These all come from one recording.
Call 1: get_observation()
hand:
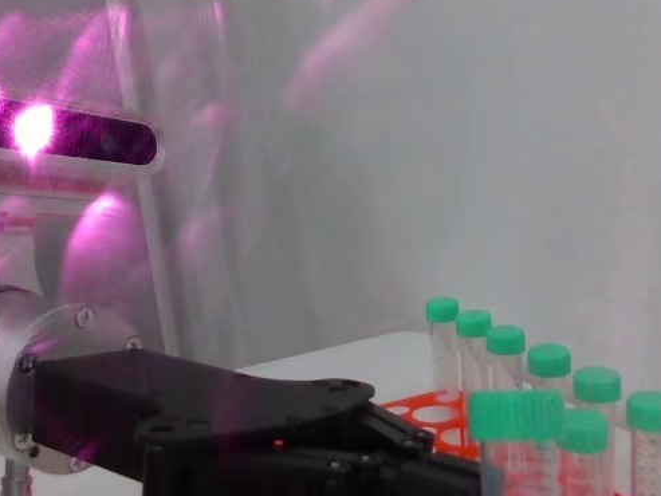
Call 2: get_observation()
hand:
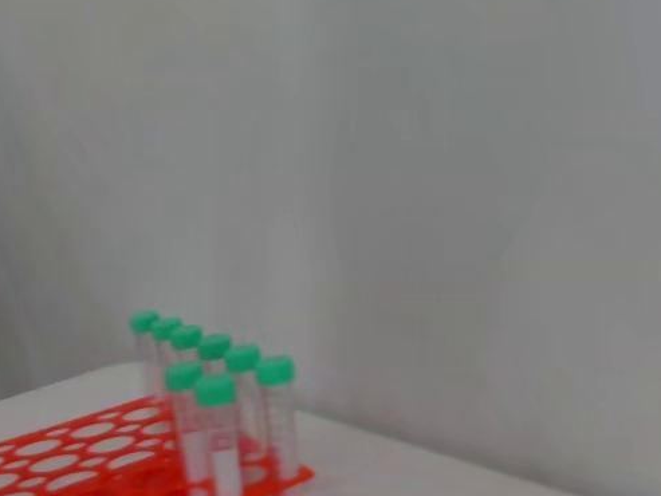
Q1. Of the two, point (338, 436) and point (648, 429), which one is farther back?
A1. Point (338, 436)

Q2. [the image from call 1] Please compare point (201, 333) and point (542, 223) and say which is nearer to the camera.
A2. Point (542, 223)

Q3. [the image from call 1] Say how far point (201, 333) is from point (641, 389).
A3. 99.7 centimetres

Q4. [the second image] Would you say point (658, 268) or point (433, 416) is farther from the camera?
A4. Point (433, 416)

